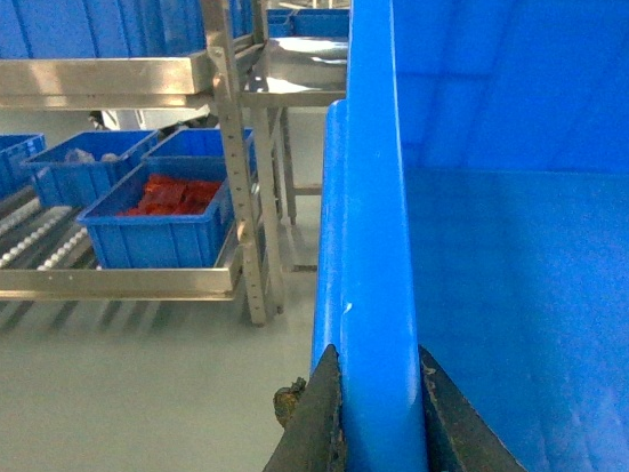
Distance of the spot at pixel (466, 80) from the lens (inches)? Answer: 10.1 inches.
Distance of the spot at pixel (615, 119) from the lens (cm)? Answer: 27.8 centimeters.
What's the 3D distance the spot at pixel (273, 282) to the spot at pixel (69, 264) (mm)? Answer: 570 millimeters.
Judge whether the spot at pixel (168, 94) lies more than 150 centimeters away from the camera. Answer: No.
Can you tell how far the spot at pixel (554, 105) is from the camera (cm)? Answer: 27.0 centimeters.
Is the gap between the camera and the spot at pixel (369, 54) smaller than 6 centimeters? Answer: No.
